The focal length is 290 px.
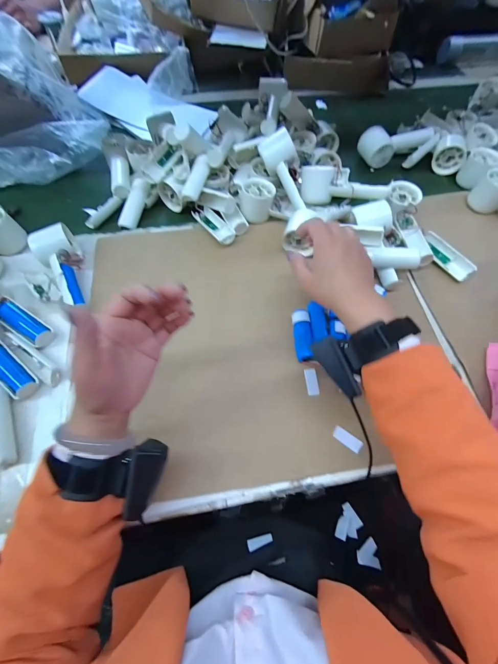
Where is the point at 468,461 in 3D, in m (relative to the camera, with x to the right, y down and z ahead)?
(0.178, 0.105, 0.233)

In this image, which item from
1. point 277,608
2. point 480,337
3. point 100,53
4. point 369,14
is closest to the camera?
point 277,608

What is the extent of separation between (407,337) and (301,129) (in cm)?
50.3

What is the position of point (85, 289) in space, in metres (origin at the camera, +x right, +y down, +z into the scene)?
(-0.254, -0.065, 0.447)

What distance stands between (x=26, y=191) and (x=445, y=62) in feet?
3.724

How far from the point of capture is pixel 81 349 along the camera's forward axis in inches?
8.48

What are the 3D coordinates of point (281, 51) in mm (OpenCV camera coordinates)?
(78, -677, 695)

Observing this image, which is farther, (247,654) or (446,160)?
(446,160)

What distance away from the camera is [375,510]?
46.9cm

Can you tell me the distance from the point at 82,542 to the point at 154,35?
3.704 ft

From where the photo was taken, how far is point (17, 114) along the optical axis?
21.40 inches

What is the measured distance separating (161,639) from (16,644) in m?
0.108

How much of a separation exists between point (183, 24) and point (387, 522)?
3.676 ft

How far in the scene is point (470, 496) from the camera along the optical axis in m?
0.225

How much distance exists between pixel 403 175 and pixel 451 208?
0.128 metres

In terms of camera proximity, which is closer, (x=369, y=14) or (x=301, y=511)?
(x=301, y=511)

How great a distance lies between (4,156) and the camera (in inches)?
18.94

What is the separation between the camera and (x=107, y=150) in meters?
0.551

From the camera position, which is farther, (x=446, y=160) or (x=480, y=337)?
(x=446, y=160)

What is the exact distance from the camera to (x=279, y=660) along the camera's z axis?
22.5 cm

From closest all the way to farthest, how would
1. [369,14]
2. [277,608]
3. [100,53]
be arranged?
[277,608], [369,14], [100,53]

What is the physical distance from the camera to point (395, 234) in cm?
48.6

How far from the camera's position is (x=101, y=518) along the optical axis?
261 millimetres
